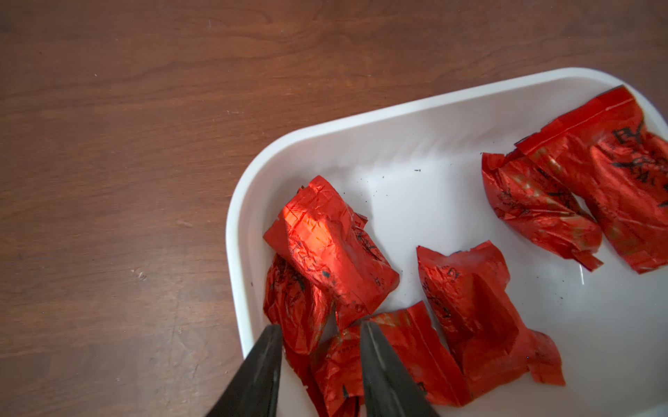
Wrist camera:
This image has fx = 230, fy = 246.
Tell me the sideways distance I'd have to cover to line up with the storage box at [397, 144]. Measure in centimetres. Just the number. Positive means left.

-4.9

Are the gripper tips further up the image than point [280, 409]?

yes

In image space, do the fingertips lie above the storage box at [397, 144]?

no

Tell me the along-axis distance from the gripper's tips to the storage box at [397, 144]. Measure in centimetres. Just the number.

10.0

